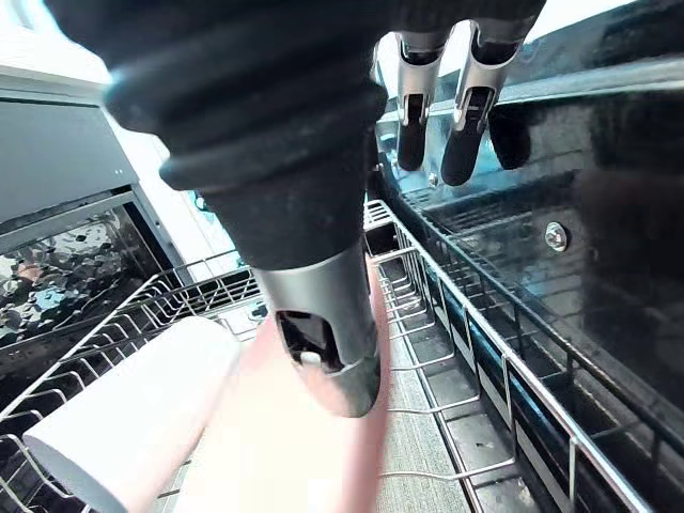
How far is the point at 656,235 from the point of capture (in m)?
0.117

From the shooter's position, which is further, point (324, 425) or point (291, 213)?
point (324, 425)

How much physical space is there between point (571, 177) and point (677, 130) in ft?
0.152

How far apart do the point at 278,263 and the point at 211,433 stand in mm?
84

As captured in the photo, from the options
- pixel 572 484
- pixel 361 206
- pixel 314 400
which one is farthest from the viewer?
pixel 572 484

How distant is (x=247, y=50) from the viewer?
0.041 meters

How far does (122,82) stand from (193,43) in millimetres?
12

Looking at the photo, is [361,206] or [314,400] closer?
[361,206]

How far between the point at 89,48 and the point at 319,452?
108 mm

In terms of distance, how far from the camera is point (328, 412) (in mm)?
102

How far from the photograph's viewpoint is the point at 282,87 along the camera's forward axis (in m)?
0.045

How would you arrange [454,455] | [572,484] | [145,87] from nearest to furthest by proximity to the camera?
1. [145,87]
2. [572,484]
3. [454,455]

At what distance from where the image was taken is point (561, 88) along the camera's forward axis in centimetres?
13.6

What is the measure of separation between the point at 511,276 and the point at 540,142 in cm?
8.7

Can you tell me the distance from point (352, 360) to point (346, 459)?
0.134 feet

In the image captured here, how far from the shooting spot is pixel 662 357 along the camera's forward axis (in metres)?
0.129

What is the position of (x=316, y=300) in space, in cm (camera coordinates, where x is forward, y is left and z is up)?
(7.1, 0.4, -0.7)

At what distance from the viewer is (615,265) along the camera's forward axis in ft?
0.454

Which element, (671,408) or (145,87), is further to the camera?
(671,408)

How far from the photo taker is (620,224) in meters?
0.130

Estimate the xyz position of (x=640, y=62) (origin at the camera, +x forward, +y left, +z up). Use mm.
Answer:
(104, -102, 69)

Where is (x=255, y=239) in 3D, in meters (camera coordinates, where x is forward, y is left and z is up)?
(0.062, 0.015, 0.006)

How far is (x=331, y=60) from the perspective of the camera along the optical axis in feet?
0.149
